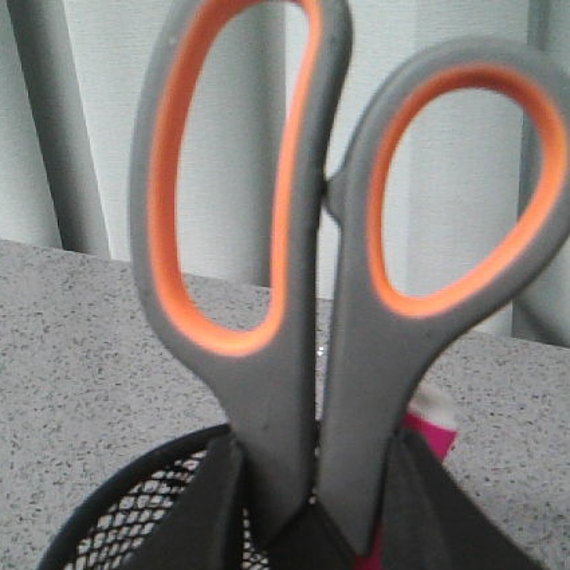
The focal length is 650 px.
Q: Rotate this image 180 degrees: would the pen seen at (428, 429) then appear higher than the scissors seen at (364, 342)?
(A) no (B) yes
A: B
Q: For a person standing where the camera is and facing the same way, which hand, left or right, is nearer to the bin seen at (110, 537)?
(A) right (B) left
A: B
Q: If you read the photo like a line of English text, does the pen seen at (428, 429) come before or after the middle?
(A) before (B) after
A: B
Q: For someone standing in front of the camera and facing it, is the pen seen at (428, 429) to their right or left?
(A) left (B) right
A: A
